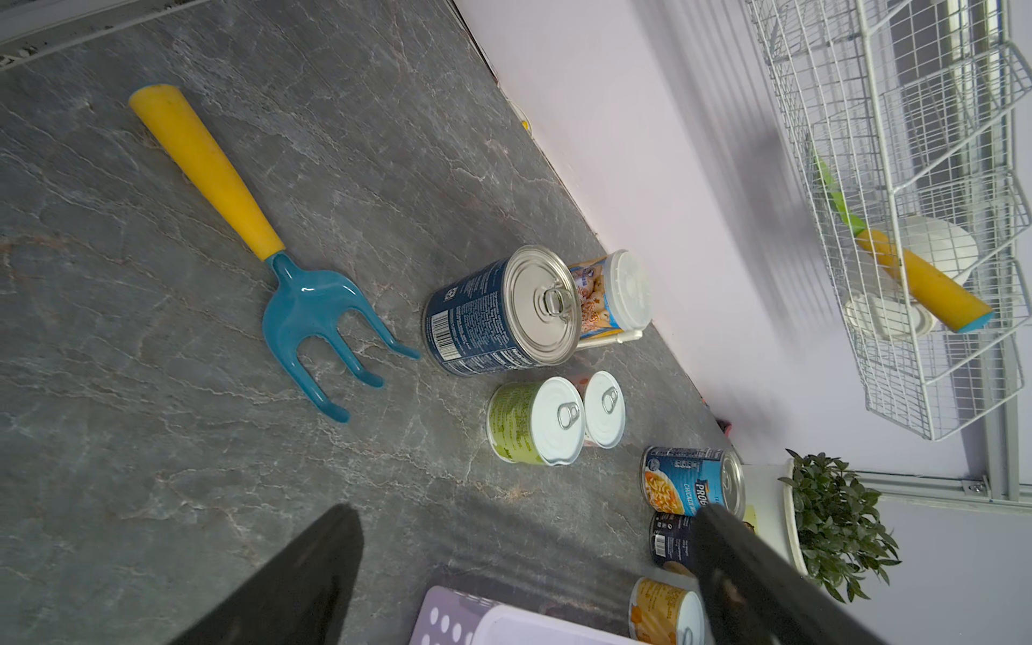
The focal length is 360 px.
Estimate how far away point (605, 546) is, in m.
0.439
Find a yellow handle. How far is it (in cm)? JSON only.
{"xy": [159, 104], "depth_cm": 20.2}
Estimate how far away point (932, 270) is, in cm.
29.1
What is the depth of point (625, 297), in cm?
29.1
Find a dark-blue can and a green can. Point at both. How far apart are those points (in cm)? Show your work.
Dark-blue can: pixel (503, 319), depth ≈ 24.3 cm
Green can: pixel (535, 413), depth ≈ 31.2 cm
Offset across the image ≈ 8.0 cm
Depth offset = 31.2 - 24.3 = 6.9 cm
Distance = √(offset across the image² + depth offset²) = √(8.0² + 6.9²) = 10.6 cm
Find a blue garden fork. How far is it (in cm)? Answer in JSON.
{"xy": [313, 296], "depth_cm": 25.2}
